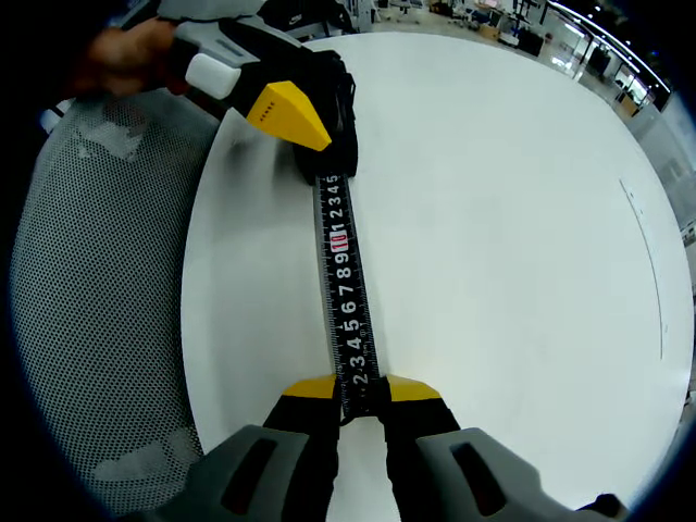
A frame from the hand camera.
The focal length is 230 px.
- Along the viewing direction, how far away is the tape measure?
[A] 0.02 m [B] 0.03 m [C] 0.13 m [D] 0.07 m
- C
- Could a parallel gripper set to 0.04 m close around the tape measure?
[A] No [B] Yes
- B
